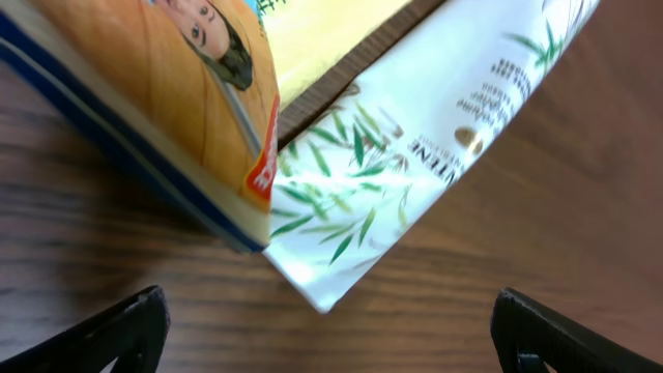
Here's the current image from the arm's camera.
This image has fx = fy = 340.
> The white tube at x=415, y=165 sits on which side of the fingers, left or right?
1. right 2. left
1.
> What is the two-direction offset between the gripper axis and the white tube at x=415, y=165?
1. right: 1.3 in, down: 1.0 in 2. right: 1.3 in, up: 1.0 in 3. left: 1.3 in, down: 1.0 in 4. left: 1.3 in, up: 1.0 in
2.
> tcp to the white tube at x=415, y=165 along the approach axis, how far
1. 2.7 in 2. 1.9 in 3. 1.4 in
2.
